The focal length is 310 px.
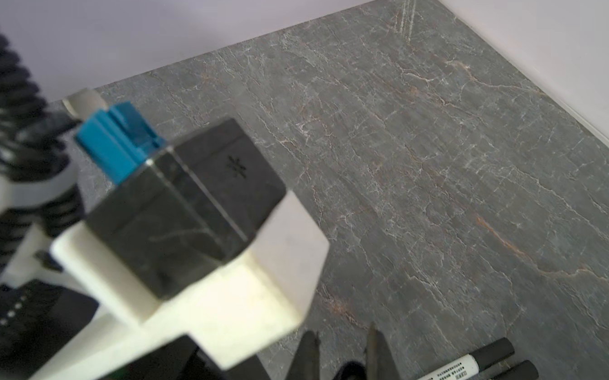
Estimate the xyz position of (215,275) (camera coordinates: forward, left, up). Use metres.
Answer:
(0.066, 0.018, -0.016)

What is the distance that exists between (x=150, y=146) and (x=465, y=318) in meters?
0.281

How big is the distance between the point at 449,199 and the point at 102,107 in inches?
12.48

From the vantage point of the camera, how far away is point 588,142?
32.6cm

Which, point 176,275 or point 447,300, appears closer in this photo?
point 176,275

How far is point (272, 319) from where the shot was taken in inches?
2.62

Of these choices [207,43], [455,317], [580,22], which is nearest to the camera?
[455,317]

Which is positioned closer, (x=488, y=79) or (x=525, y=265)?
(x=525, y=265)

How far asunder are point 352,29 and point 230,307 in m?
0.507

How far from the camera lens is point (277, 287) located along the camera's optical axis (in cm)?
6.6

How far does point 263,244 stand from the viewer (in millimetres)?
69

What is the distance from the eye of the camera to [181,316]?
0.071 m

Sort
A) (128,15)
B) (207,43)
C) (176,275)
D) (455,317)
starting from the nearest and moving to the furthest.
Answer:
(176,275)
(455,317)
(128,15)
(207,43)

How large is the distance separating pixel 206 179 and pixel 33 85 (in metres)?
0.045

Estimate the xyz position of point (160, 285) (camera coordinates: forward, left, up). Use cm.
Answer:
(7.1, 3.1, -1.9)

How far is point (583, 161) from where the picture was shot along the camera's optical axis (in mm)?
315

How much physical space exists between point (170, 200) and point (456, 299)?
0.919ft

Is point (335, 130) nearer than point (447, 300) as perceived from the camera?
No

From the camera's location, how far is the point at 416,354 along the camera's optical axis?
0.830 ft

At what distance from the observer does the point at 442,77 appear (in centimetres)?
40.7

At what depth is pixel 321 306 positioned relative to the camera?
0.929ft

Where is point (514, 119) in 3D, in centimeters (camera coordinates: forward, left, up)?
(35.6, -26.8, 8.4)

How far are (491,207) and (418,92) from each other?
17.6 cm
